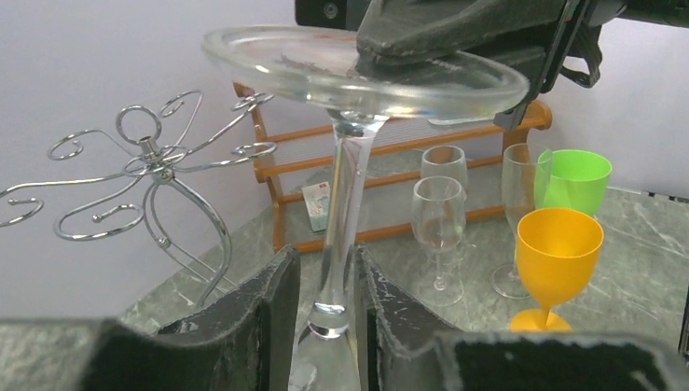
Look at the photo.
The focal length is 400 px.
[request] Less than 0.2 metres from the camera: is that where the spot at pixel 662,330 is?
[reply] No
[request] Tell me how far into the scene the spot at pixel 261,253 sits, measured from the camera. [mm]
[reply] About 732 millimetres.
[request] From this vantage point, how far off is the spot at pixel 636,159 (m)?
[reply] 0.735 metres from the camera.
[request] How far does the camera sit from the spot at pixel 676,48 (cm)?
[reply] Looks like 62.3 centimetres.
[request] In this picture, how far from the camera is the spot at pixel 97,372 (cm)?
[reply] It's 3.3 centimetres away.
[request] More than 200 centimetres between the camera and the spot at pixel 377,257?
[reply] No
